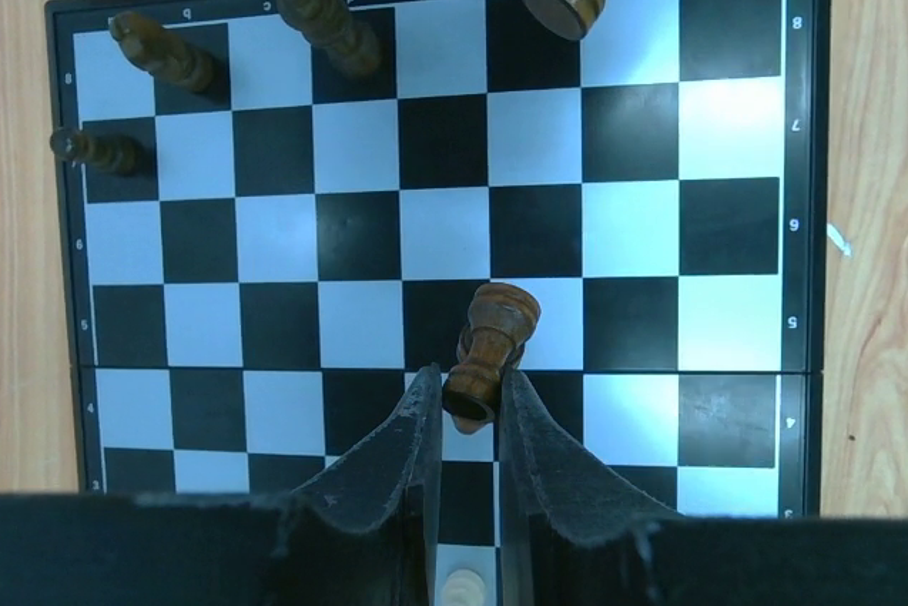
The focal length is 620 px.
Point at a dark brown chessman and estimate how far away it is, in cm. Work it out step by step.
Pixel: (505, 310)
Edge pixels: (455, 424), (515, 287)
Size in pixels = √((515 - 455)² + (424 - 287)²) = 150 px
Physical size ≈ 3.6 cm
Distance = focal length × physical size / size in pixels = 620 × 3.6 / 150 = 14.9 cm
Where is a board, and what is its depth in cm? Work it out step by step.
Pixel: (592, 170)
Edge pixels: (63, 238), (823, 238)
Size in pixels = 823 - 63 = 760 px
Physical size ≈ 27.8 cm
Distance = focal length × physical size / size in pixels = 620 × 27.8 / 760 = 22.7 cm
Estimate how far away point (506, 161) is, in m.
0.210
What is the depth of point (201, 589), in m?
0.031
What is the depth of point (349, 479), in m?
0.081
